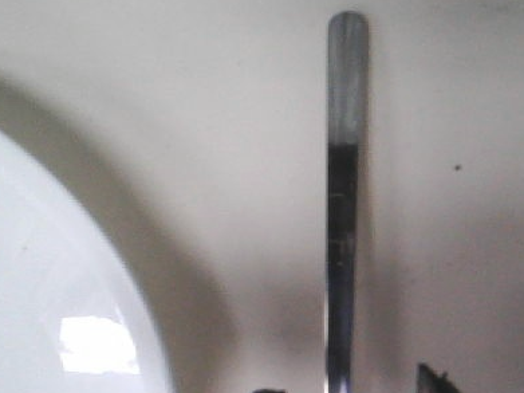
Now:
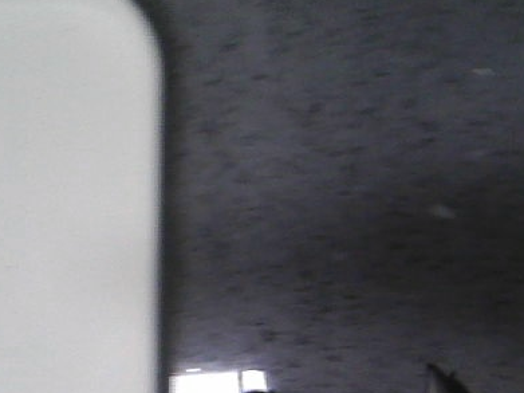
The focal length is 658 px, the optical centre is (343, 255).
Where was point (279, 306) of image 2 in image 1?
out of view
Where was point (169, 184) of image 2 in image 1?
out of view
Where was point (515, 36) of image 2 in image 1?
out of view
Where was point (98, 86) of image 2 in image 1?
out of view
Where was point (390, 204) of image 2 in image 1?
out of view
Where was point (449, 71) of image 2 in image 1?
out of view
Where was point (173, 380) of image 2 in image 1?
out of view
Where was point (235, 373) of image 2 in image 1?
out of view
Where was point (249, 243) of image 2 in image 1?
out of view
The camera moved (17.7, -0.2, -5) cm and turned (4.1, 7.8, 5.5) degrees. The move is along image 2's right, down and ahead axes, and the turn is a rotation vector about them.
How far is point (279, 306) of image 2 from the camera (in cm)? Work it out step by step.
Same point in image 1: out of view, so can't triangulate
Estimated depth ≈ 22.7 cm
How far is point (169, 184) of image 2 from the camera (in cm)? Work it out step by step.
Same point in image 1: out of view, so can't triangulate
Estimated depth ≈ 22.2 cm
